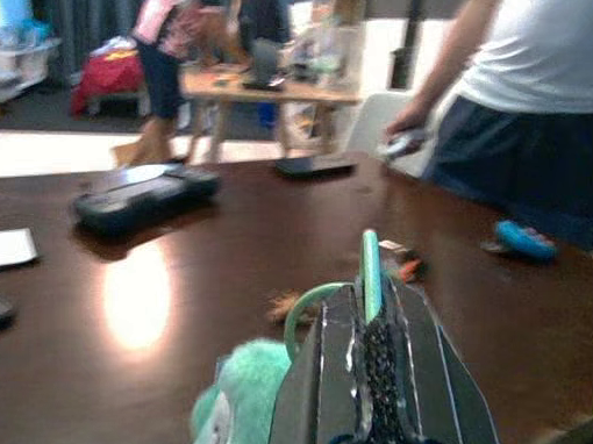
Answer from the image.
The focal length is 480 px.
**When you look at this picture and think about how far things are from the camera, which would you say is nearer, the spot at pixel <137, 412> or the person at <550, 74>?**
the spot at pixel <137, 412>

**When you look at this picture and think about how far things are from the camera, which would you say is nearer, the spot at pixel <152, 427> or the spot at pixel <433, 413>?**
the spot at pixel <433, 413>

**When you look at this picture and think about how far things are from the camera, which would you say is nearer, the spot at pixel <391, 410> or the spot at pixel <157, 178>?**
the spot at pixel <391, 410>

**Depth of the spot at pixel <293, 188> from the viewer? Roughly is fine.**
81 centimeters

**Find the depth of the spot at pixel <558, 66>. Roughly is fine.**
80 centimeters

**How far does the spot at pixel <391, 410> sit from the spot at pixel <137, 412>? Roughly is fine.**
32 centimeters

